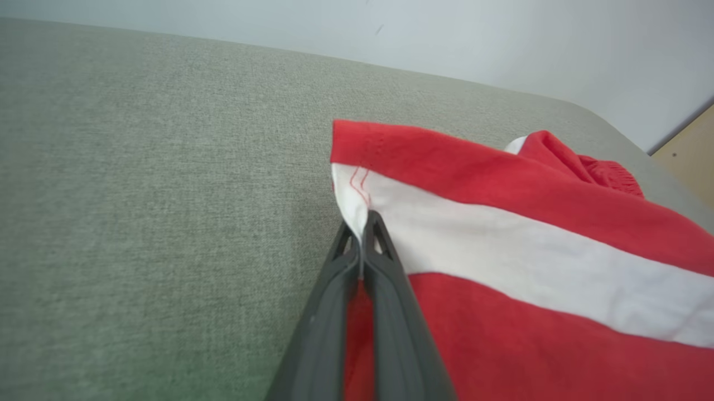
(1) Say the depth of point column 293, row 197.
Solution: Approximately 0.144 metres.
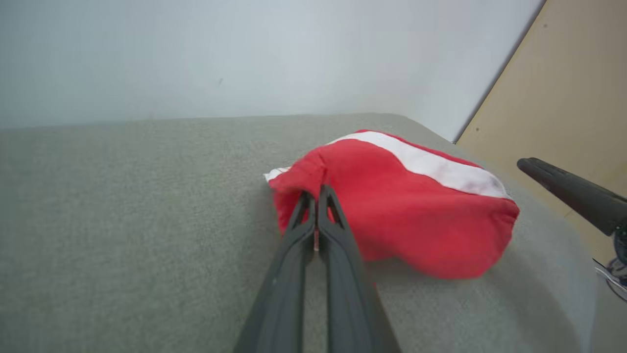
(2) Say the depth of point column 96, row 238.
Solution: Approximately 0.137 metres.
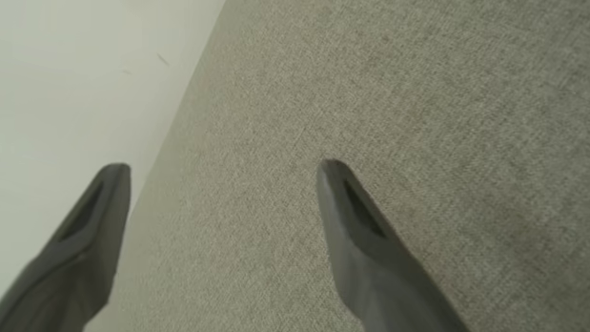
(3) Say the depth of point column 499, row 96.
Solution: Approximately 0.145 metres.
